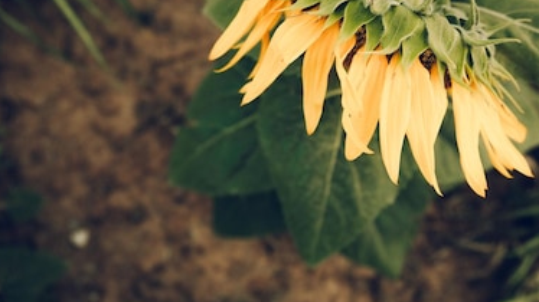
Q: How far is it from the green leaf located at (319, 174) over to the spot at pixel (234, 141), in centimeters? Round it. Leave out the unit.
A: 20
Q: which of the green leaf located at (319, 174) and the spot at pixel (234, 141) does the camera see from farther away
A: spot at pixel (234, 141)
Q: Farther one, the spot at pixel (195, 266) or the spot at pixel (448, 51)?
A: spot at pixel (195, 266)
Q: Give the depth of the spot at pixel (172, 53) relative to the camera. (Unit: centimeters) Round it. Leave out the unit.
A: 156
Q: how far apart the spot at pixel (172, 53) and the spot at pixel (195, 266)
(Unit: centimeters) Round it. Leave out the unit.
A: 33
